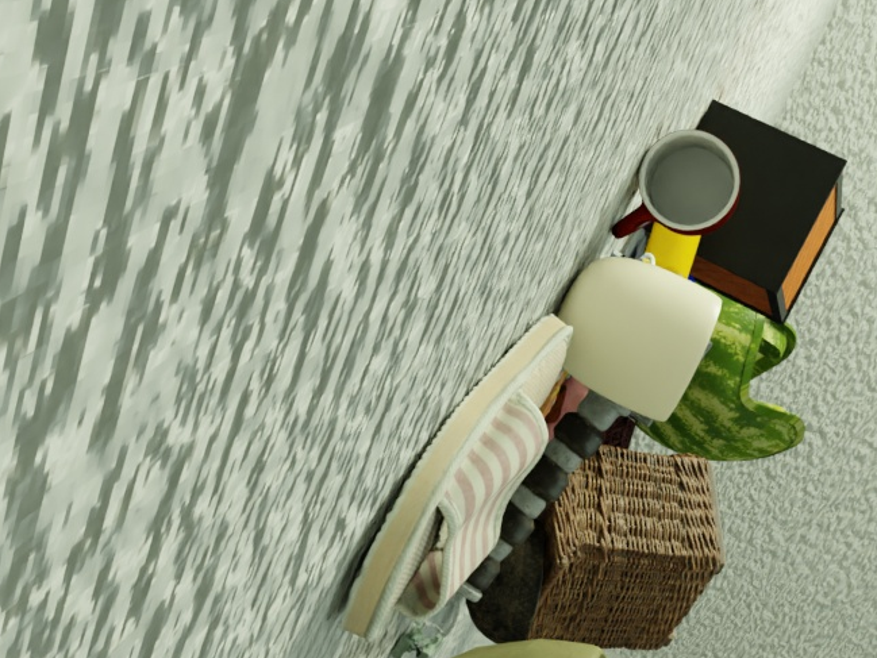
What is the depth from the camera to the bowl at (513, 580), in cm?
116.0
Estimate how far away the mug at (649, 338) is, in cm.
87.5
